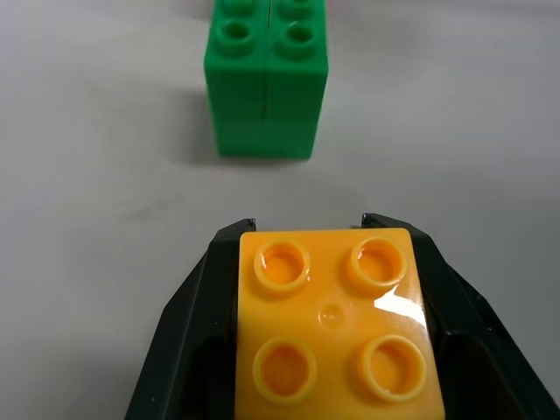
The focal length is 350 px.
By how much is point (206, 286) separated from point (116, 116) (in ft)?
0.301

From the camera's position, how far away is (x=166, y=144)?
0.123m

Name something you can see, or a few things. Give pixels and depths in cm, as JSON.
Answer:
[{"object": "yellow-orange cube", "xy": [332, 336], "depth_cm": 6.0}, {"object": "green cube", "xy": [267, 87], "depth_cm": 9.3}]

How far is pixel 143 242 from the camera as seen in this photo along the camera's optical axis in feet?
0.351

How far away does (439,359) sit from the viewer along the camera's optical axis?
62 mm

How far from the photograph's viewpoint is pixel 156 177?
0.386 ft

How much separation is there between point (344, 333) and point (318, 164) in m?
0.070

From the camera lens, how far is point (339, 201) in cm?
11.3

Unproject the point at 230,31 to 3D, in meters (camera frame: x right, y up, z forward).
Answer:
(-0.014, 0.049, 0.094)

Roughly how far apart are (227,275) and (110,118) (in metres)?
0.092

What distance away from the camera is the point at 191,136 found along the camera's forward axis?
125 millimetres

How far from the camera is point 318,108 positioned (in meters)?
0.100

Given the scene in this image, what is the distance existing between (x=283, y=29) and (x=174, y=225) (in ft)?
0.216

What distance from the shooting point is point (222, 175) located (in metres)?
0.118

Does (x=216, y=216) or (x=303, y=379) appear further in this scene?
(x=216, y=216)

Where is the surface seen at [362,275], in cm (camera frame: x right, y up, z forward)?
(1.5, -1.2, 6.4)

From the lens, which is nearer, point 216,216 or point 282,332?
point 282,332
